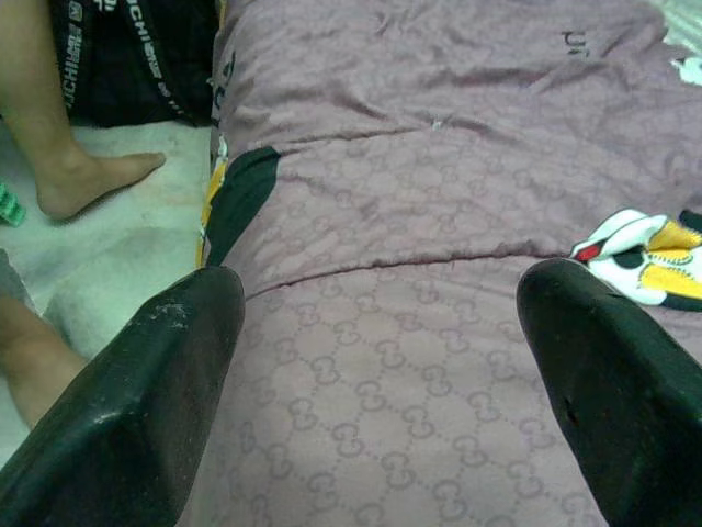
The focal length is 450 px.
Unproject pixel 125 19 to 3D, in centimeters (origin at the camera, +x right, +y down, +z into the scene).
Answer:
(-42.6, -45.6, 83.3)

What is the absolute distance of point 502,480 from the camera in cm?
18.5

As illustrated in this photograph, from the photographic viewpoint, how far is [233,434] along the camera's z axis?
0.228m

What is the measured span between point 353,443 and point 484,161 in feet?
0.737

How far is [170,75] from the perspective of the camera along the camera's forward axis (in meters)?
0.909

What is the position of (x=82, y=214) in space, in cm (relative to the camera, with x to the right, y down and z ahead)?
(-50.0, -8.9, 82.2)

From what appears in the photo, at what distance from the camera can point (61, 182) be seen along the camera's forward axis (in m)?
0.754

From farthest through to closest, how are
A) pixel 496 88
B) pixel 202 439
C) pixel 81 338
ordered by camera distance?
pixel 81 338 > pixel 496 88 > pixel 202 439

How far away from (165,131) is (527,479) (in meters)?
0.996

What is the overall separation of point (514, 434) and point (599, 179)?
21.2 cm

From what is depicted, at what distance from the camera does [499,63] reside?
43.4 centimetres

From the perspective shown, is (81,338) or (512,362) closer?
(512,362)

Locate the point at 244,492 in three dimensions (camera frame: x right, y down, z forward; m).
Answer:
(-0.051, 0.107, 0.208)

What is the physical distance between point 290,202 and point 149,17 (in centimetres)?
76.3

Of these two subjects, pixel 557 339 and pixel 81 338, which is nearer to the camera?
pixel 557 339

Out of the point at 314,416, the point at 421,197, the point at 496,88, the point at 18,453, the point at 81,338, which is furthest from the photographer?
the point at 81,338

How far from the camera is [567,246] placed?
274 millimetres

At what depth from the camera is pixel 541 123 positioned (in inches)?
14.76

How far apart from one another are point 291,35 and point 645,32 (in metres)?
0.405

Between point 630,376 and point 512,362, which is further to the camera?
point 512,362

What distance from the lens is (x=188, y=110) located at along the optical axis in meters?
0.962

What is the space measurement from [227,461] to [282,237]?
0.135m

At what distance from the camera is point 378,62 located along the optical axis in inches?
16.32
